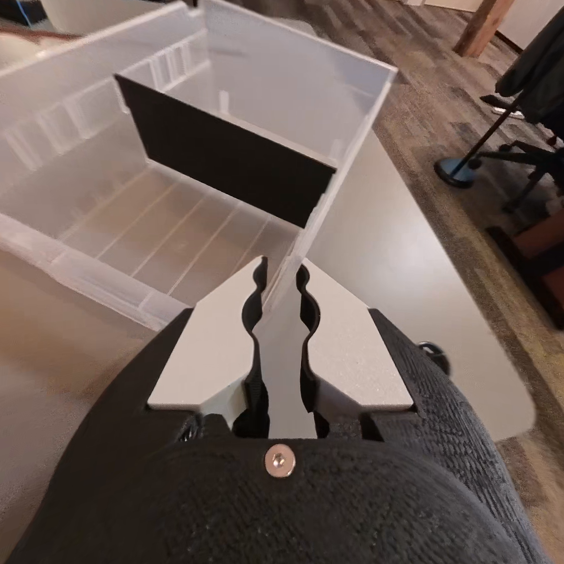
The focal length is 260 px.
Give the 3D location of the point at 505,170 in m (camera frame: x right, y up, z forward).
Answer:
(1.449, 0.724, 1.675)

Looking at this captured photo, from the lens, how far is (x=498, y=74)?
245.7cm

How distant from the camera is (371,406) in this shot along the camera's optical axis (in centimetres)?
6.4

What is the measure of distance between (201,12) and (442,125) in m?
2.17

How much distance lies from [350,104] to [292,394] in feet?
0.93

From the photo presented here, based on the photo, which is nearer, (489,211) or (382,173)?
(382,173)

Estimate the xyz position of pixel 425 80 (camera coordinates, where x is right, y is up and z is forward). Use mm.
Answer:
(1193, 1677, 2154)

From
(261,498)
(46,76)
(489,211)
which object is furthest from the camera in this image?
(489,211)

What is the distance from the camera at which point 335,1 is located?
2789 mm

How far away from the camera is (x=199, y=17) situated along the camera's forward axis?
0.836 ft

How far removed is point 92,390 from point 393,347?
19.0 centimetres

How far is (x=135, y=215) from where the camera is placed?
0.23 meters

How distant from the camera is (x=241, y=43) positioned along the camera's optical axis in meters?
0.26

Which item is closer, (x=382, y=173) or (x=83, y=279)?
(x=83, y=279)

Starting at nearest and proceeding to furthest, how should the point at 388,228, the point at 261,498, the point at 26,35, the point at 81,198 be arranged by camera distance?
1. the point at 261,498
2. the point at 81,198
3. the point at 388,228
4. the point at 26,35

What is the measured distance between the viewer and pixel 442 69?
2323mm

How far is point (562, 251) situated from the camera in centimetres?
111.0

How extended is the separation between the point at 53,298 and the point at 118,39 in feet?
0.70

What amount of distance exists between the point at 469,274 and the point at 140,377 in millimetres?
1452

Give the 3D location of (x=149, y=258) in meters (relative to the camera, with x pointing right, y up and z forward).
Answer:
(-0.113, 0.020, 0.220)

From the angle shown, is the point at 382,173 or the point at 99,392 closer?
the point at 99,392

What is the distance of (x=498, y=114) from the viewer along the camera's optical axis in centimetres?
204.1

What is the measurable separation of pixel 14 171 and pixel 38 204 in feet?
0.09
